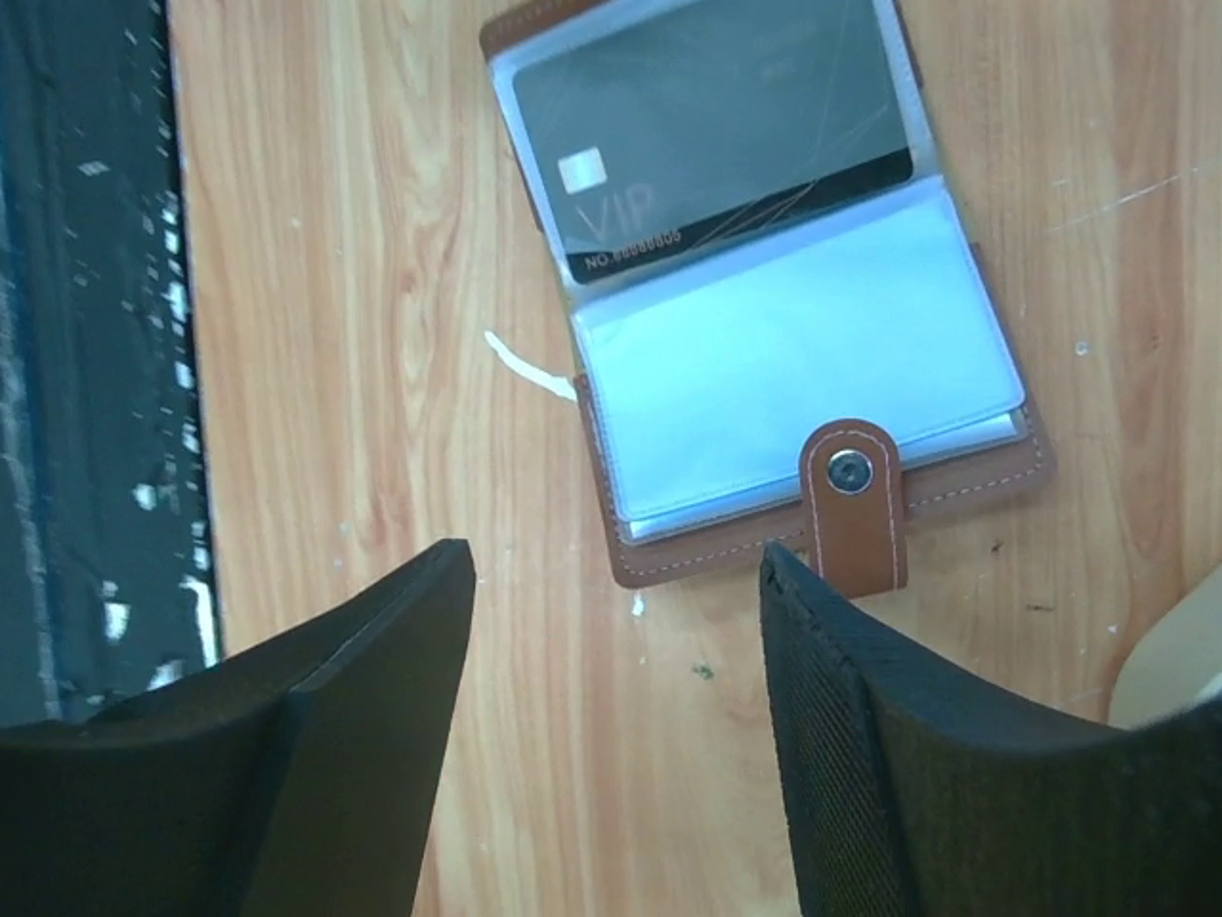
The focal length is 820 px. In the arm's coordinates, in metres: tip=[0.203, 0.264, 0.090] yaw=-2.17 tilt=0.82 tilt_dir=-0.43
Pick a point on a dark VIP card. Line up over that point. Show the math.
Dark VIP card: at (711, 123)
Going straight down, the gripper lands at: (652, 524)
Offset right in the picture ≈ 0.013 m
Offset up in the picture ≈ 0.096 m
Picture right, in the arm's axes = (cos(yaw), sin(yaw)) = (cos(-2.17), sin(-2.17)) = (-0.564, -0.826)
Picture up, in the arm's axes = (-sin(yaw), cos(yaw)) = (0.826, -0.564)
Move = offset right × picture right + offset up × picture up = 0.013 × (-0.564, -0.826) + 0.096 × (0.826, -0.564) = (0.072, -0.065) m
Goal = tip + move = (0.203, 0.264) + (0.072, -0.065) = (0.275, 0.199) m
Distance to move = √(0.072² + (-0.065)²) = 0.097 m
Already lined up (within 0.02 m)? 0.097 ≥ 0.02, so no
